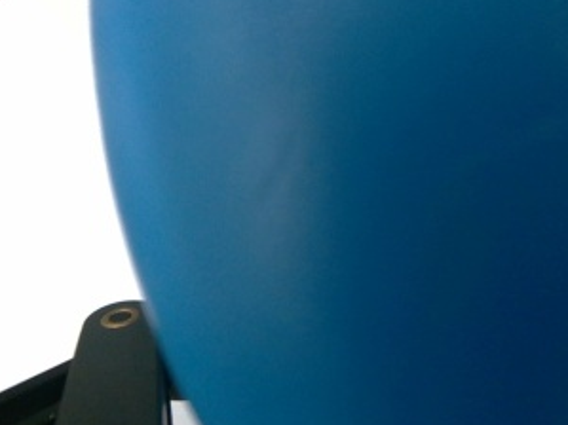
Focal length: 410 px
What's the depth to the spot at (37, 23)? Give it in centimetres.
34.2
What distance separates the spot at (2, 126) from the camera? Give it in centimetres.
26.5
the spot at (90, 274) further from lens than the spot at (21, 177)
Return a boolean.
false
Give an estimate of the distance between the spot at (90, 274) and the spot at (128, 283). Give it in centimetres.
1.9
